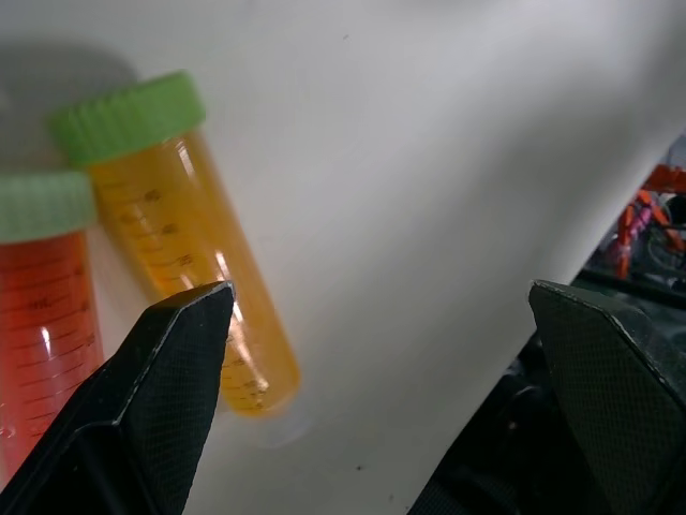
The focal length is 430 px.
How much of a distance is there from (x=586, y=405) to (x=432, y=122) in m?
0.135

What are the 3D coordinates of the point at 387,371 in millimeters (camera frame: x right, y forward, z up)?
(22, 204, -55)

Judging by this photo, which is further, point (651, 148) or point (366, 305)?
point (651, 148)

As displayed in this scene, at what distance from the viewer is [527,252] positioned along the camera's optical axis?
0.821 feet

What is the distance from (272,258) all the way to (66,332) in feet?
0.221

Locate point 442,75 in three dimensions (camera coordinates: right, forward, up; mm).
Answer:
(42, 179, 77)

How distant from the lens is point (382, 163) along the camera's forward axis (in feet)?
0.563

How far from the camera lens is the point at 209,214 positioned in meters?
0.118

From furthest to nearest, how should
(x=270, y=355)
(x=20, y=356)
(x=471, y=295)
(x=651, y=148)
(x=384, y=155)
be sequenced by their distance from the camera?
(x=651, y=148) → (x=471, y=295) → (x=384, y=155) → (x=270, y=355) → (x=20, y=356)

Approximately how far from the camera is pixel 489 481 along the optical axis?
32.7 centimetres

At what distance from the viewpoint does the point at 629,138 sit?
29.4 cm

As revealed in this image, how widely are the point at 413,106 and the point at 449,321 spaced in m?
0.111

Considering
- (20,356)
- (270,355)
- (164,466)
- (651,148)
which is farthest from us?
(651,148)

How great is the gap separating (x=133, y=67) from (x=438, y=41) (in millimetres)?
119

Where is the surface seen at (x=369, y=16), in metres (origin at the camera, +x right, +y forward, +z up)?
(0.010, 0.151, 0.087)

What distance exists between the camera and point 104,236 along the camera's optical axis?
0.387 ft

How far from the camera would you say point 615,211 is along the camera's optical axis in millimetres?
309

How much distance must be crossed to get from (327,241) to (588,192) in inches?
8.13

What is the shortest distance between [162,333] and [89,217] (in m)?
0.052

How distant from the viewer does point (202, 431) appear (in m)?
0.080

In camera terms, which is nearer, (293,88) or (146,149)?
(146,149)

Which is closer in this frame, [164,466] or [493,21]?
[164,466]

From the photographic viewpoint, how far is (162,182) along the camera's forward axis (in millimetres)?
108
